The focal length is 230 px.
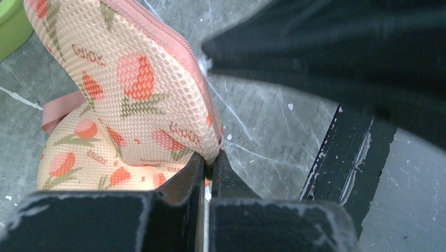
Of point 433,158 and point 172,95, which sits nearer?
point 172,95

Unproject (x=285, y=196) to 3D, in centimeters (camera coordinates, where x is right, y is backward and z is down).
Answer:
(9.2, -32.7, 10.0)

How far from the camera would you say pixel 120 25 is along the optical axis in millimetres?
106

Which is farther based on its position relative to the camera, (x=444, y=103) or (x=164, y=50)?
(x=164, y=50)

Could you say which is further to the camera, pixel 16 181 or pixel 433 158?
pixel 433 158

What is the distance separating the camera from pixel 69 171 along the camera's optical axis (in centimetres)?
23.6

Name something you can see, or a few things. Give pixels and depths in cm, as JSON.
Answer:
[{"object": "pink zip edging", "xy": [174, 38], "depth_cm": 10.9}, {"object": "laundry bag", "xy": [131, 94], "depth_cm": 12.7}]

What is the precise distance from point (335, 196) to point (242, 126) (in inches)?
7.15

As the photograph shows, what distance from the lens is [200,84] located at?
0.110m

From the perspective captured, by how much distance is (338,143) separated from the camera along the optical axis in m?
0.355

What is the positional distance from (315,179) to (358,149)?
0.303 feet

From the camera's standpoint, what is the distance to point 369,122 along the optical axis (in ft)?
1.214

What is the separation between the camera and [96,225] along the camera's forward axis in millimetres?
31

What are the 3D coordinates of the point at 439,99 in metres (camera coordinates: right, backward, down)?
(0.069, -0.072, -0.009)

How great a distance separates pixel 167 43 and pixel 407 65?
93 mm

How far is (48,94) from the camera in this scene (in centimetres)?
26.9

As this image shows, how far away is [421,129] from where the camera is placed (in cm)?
8.1

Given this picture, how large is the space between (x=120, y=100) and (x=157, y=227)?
0.111m
